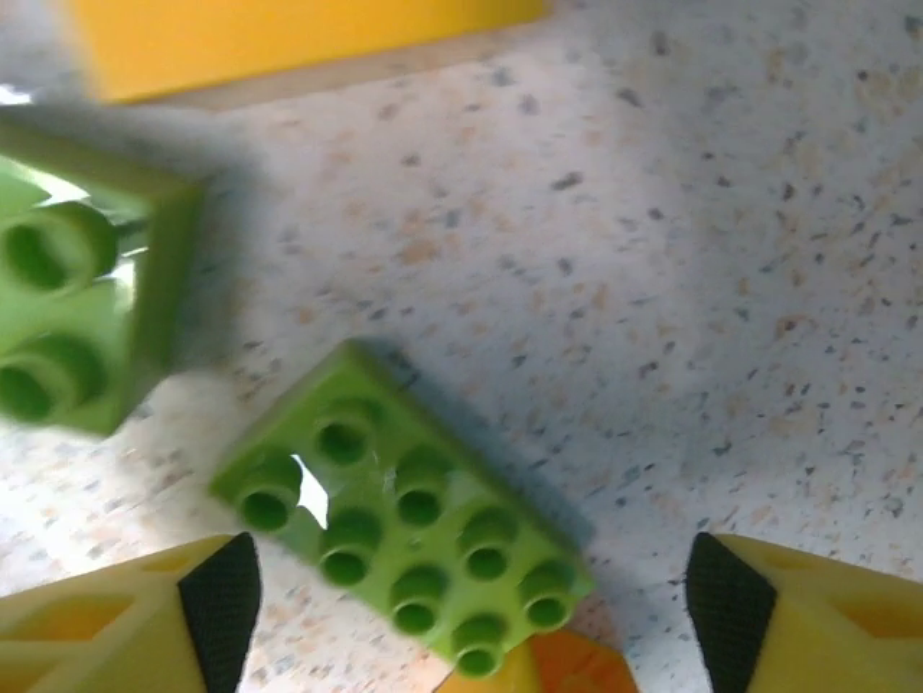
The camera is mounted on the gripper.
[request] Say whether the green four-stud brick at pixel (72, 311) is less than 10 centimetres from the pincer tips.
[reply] yes
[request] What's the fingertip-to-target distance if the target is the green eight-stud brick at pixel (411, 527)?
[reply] roughly 0.5 inches
